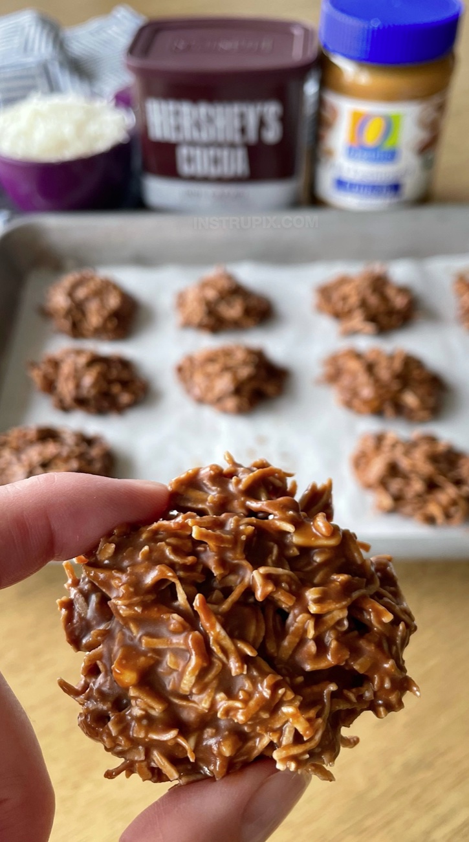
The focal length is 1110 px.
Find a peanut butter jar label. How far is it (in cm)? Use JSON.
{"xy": [376, 150], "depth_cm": 62.9}
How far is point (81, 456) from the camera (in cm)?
55.9
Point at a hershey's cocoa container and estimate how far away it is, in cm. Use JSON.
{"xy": [223, 112], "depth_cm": 63.3}
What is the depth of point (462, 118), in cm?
80.2
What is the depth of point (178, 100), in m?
0.632
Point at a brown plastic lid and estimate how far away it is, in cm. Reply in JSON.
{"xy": [221, 48], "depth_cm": 64.1}
